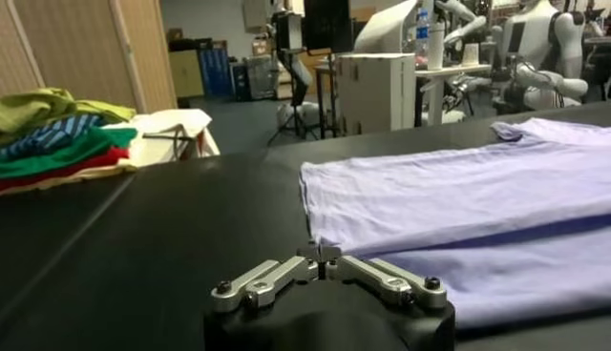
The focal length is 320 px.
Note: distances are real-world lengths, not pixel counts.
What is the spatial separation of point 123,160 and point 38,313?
325 mm

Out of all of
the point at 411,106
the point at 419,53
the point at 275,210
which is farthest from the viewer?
the point at 419,53

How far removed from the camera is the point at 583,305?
7.75 inches

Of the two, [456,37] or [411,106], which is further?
[456,37]

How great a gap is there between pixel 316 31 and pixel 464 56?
3.315ft

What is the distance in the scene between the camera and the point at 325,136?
343.5 cm

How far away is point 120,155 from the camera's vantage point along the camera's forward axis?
1.723 feet

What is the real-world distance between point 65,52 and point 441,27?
1925mm

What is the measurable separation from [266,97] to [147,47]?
14.063ft

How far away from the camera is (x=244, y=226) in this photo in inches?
12.97

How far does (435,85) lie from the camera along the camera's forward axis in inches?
59.52

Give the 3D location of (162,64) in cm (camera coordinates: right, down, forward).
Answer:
(-99.1, -77.4, 215.7)

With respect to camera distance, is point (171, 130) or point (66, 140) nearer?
point (66, 140)

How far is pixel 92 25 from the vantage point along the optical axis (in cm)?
165.2

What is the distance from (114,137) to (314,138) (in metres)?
2.843

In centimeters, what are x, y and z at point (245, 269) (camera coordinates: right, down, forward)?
(-5.1, 7.9, 26.5)

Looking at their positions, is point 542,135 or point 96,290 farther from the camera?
point 542,135

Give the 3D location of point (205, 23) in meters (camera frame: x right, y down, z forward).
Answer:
(-2.208, -3.364, 6.862)

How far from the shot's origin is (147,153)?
24.22 inches

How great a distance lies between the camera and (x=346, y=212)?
12.97 inches

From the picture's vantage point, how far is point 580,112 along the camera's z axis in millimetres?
596

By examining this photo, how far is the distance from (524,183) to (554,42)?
1.890 meters

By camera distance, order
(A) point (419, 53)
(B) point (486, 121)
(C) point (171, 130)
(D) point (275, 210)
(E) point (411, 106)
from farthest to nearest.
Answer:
(A) point (419, 53)
(E) point (411, 106)
(C) point (171, 130)
(B) point (486, 121)
(D) point (275, 210)
